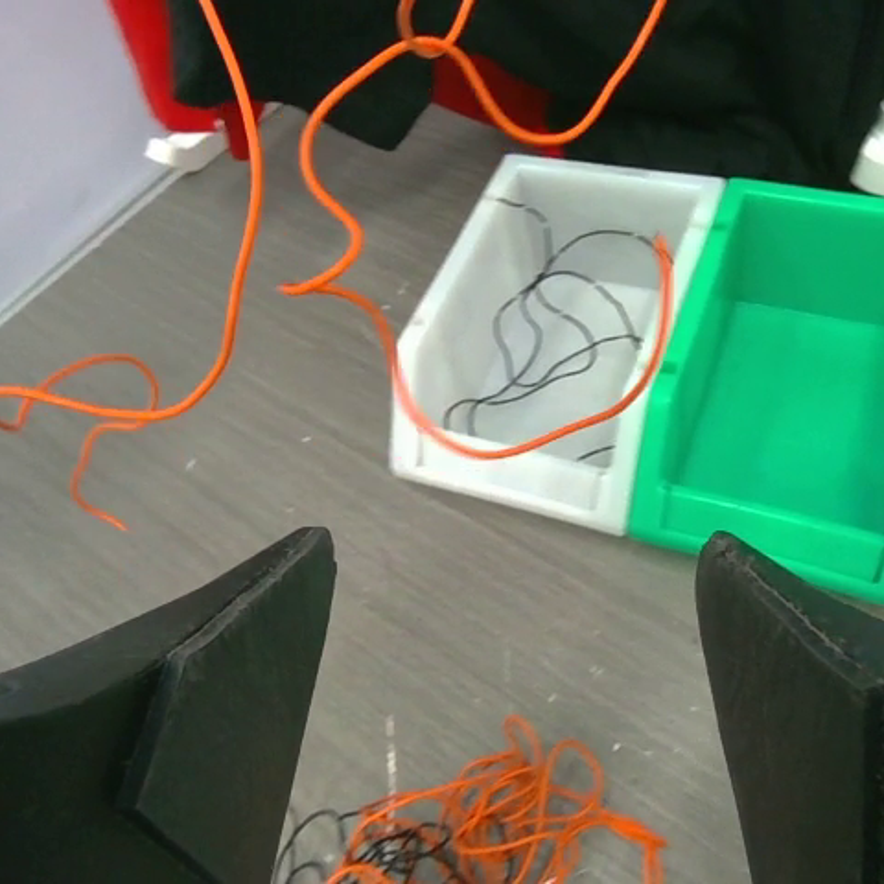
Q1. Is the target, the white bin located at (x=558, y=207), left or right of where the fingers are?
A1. right

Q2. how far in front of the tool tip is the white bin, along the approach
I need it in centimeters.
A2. 29.8

